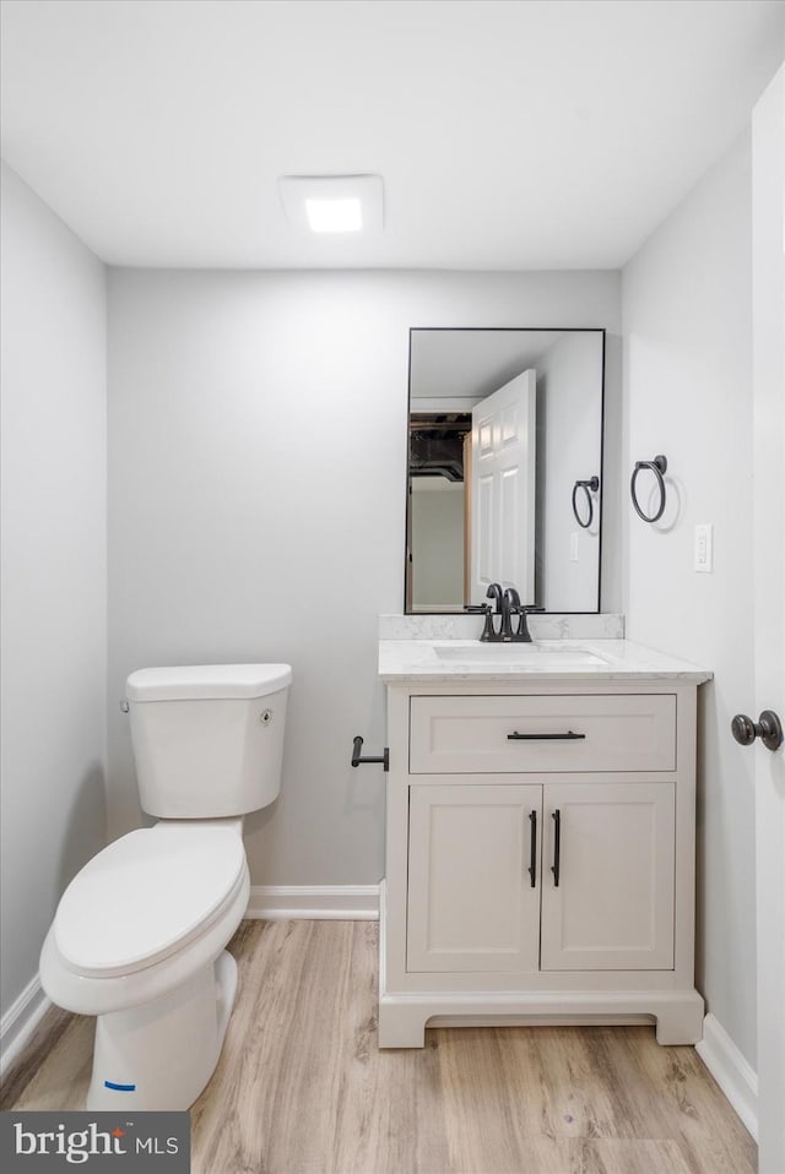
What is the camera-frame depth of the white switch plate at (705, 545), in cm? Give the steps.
Opposite edges: (704, 524), (703, 574)
True span across the view ≈ 12.6 cm
Span in pixels = sqrt((704 - 703)^2 + (574 - 524)^2) = 50 px
Focal length ≈ 650 px
Depth = focal length * true span / span in pixels = 650 * 12.6 / 50 = 163.8 cm
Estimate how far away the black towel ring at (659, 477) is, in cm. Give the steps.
Opposite edges: (656, 455), (654, 524)
True span across the view ≈ 19.5 cm
Span in pixels = sqrt((656 - 654)^2 + (524 - 455)^2) = 69 px
Depth = focal length * true span / span in pixels = 650 * 19.5 / 69 = 183.7 cm
